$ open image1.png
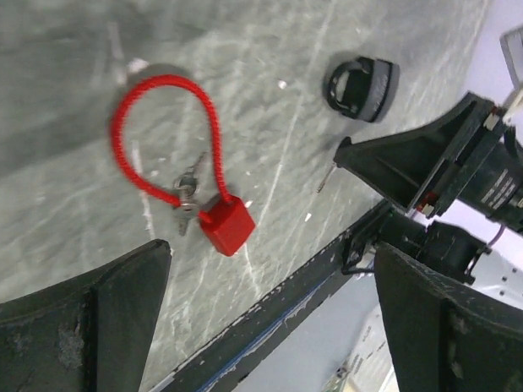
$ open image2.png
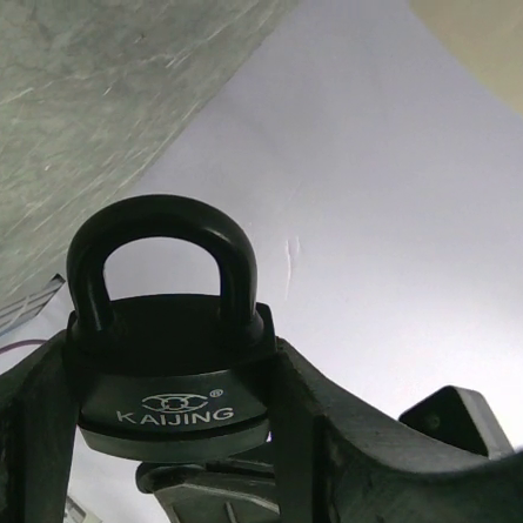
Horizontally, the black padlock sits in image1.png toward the right.
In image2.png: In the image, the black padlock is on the left.
